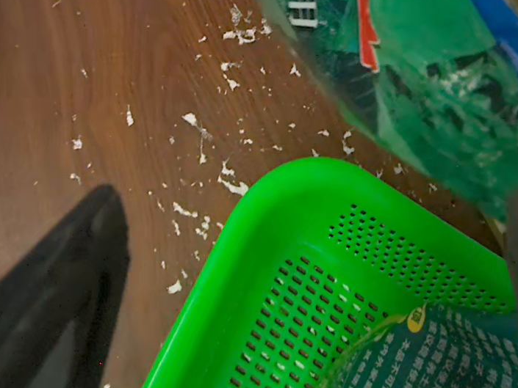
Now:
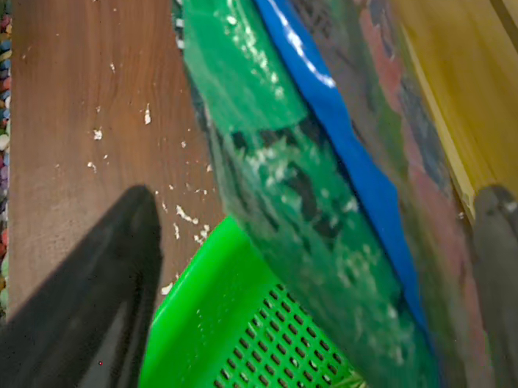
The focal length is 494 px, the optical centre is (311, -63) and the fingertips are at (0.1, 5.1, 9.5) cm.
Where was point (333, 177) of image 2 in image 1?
[514, 80]
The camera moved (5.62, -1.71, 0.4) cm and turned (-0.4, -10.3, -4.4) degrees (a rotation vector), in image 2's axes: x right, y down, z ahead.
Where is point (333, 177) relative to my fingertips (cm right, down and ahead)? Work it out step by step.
Same point in image 1: (514, 80)
Lens distortion: small
Corrected for the turn = (514, 80) rotated by (0.4, 10.3, 4.4) degrees = (614, 110)
Shift in x = 614 − 333 = 281 px
Pixels from centre = 614 − 311 = 303 px
Depth = (focal length × move right − pixels from centre × move ahead) / shift = (494 × 5.62 − 303 × 0.4) / 281 = (2776.28 − 121.2) / 281 = 2655.08 / 281 = 9.4 cm
Right of the camera ≈ 0.4 cm
Down from the camera ≈ 4.3 cm
Offset = (right, down, depth) − fingertips = (0.4, 4.3, 9.4) − (0.1, 5.1, 9.5) = (0.3, -0.8, -0.1) cm
Between the fingers? yes
